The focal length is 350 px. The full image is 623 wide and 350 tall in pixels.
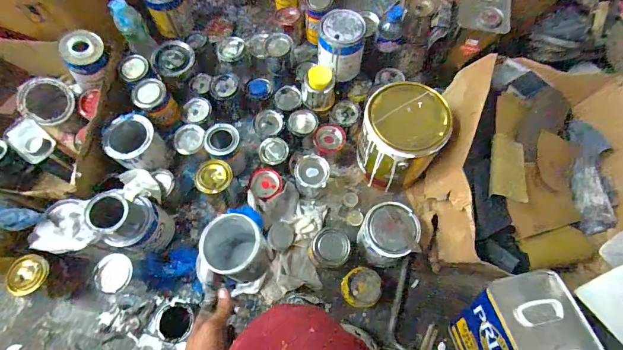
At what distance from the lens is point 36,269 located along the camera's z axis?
2.104ft

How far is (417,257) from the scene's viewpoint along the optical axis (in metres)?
0.739

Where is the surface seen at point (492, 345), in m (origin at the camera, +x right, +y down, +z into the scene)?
(0.270, 0.255, 0.519)

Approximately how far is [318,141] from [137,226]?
413 millimetres

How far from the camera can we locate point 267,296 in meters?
0.739

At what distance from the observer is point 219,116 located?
2.736 feet

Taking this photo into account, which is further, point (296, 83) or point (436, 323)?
point (296, 83)

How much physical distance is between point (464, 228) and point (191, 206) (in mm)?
581

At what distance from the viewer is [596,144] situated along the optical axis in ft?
2.349

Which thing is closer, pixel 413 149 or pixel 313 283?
pixel 413 149

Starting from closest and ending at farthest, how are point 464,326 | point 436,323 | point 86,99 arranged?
point 464,326 < point 436,323 < point 86,99

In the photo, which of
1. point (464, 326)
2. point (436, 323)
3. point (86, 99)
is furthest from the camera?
point (86, 99)

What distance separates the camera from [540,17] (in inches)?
31.29

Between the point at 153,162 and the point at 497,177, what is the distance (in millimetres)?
725

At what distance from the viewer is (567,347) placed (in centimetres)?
44.6

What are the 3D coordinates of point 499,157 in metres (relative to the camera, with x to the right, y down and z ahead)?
(0.360, -0.034, 0.665)

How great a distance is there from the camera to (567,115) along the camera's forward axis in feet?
2.580

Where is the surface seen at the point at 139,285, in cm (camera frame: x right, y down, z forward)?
(-35.6, 22.8, 71.7)

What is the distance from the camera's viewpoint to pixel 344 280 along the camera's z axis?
0.711m

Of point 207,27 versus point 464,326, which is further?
point 207,27

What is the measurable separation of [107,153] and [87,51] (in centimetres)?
21.8

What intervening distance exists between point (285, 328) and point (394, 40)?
0.670 meters

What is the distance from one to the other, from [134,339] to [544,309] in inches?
28.84
